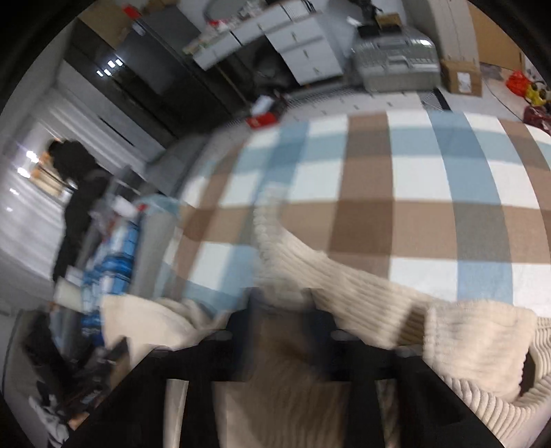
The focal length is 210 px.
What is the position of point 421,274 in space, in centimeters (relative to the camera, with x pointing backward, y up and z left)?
(-13.5, -3.0, -10.7)

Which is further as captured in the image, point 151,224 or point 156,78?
point 156,78

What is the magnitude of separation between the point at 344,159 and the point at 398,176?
0.067 metres

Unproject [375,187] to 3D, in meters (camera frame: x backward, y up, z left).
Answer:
(-0.187, 0.046, -0.091)

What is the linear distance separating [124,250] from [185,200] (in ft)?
0.439

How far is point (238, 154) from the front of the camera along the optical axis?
0.326 m

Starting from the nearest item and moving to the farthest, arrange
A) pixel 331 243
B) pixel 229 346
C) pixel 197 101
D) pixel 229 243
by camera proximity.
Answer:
pixel 229 346, pixel 331 243, pixel 229 243, pixel 197 101

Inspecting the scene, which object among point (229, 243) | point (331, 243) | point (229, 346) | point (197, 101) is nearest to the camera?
point (229, 346)

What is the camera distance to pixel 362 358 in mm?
61

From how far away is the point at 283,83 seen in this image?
3.660ft

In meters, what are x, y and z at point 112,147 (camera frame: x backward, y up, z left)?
(-1.858, 1.105, 2.126)

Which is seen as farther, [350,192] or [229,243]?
[229,243]

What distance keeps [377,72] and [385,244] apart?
0.973 meters

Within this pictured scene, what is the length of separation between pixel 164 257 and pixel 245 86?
1.454 metres

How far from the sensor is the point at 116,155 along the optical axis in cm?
193.2

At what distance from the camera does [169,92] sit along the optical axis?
3.977 ft

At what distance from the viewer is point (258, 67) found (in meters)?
1.091

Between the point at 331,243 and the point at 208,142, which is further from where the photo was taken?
the point at 208,142

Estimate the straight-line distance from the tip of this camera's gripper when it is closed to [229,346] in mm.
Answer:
62

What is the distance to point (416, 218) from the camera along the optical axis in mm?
154

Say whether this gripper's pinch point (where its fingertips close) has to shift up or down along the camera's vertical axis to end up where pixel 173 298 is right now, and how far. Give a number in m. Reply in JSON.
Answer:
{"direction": "down", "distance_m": 0.045}

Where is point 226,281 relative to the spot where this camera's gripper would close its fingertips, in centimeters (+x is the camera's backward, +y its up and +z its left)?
(-9.0, -1.3, 6.1)

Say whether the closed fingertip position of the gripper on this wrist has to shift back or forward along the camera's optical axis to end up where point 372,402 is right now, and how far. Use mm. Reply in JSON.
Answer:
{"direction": "back", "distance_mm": 88}

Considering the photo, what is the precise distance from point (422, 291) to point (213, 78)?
163.0 centimetres

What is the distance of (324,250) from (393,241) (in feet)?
0.201

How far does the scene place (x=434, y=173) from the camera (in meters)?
0.160

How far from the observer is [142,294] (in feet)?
0.816
